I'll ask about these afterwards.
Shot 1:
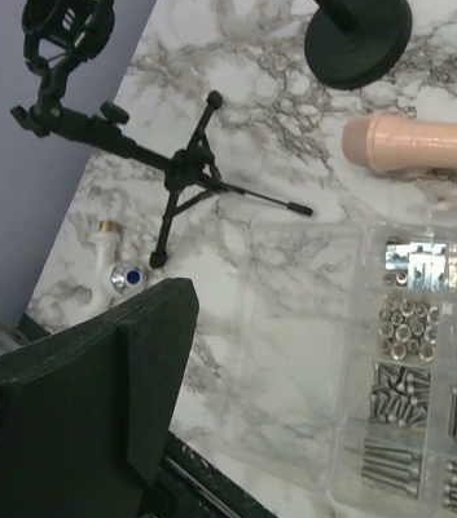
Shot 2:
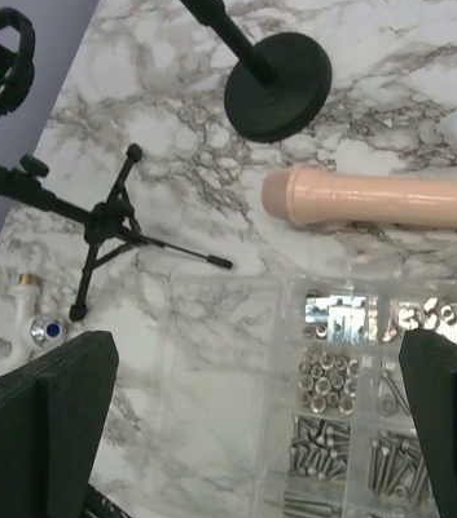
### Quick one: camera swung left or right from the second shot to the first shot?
left

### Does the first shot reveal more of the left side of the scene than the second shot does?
yes

